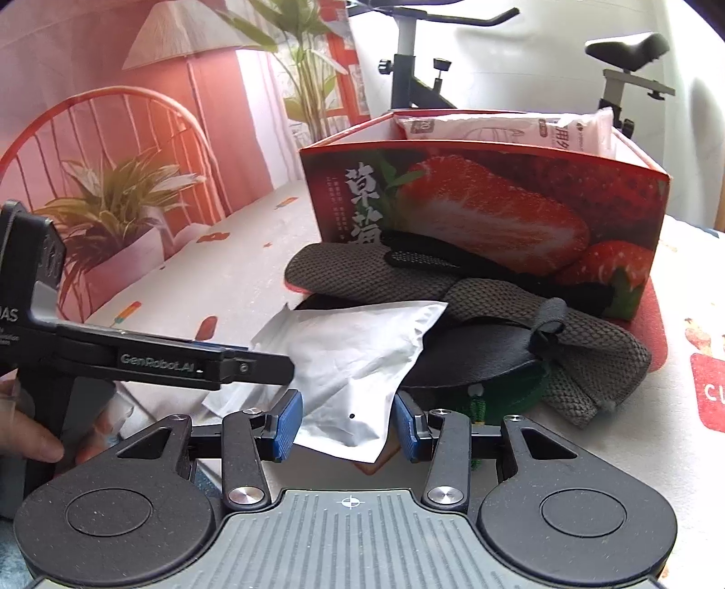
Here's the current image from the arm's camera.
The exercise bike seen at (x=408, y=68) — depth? 75.8 centimeters
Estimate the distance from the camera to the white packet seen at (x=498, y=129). 32.2 centimeters
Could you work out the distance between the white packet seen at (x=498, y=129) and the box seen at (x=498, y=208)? 18.6 centimeters
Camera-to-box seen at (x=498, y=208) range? 21.8 centimeters
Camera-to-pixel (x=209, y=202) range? 52.7 centimeters
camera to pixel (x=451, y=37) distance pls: 82.1 centimeters
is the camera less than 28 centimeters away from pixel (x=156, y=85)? no
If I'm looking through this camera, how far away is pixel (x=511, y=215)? 21.6 centimeters
